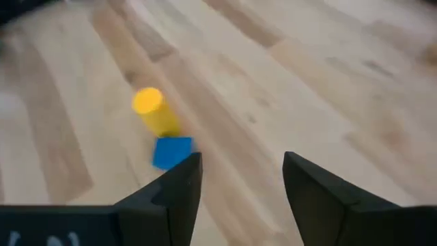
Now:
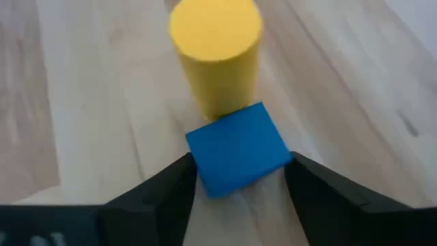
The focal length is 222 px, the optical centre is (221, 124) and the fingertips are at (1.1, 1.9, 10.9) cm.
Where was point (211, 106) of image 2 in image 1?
[159, 130]
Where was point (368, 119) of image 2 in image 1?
[233, 120]
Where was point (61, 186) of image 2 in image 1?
[95, 186]
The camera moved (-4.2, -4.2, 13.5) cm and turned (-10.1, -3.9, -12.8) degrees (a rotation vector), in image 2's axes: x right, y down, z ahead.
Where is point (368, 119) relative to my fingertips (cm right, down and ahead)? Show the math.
Same point in image 1: (233, 120)
Lens distortion: small
Without the rotation = (233, 120) rotated by (10.1, 3.9, 12.8) degrees = (254, 85)
Disparity in x = 254 − 368 = -114 px
Pixels from centre = 254 − 221 = 33 px
Depth = (focal length × move right − pixels from centre × move ahead) ÷ disparity = (222 × (-4.2) − 33 × 13.5) ÷ (-114) = (-932.4 − 445.5) ÷ (-114) = -1377.9 ÷ (-114) = 12.1 cm
Right of the camera = (x − centre x) × depth ÷ focal length = (368 − 221) × 12.1 ÷ 222 = 8.0 cm
Down from the camera = (y − centre y) × depth ÷ focal length = (119 − 124) × 12.1 ÷ 222 = -0.3 cm
Offset = (right, down, depth) − fingertips = (8.0, -0.3, 12.1) − (1.1, 1.9, 10.9) = (6.9, -2.2, 1.2) cm
Would the fingertips close on that exact spot? no
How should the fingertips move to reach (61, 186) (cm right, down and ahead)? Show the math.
Same point in image 1: (95, 186)
Lens distortion: small
Without the rotation = (95, 186) rotated by (10.1, 3.9, 12.8) degrees = (111, 118)
Disparity in y = 118 − 186 = -68 px
Pixels from centre = 118 − 124 = -6 px
Depth = (focal length × move down − pixels from centre × move ahead) ÷ disparity = (222 × (-4.2) − (-6) × 13.5) ÷ (-68) = (-932.4 − (-81)) ÷ (-68) = -851.4 ÷ (-68) = 12.5 cm
Right of the camera = (x − centre x) × depth ÷ focal length = (61 − 221) × 12.5 ÷ 222 = -9.0 cm
Down from the camera = (y − centre y) × depth ÷ focal length = (186 − 124) × 12.5 ÷ 222 = 3.5 cm
Offset = (right, down, depth) − fingertips = (-9.0, 3.5, 12.5) − (1.1, 1.9, 10.9) = (-10.1, 1.6, 1.6) cm
Would the fingertips close on that exact spot? no
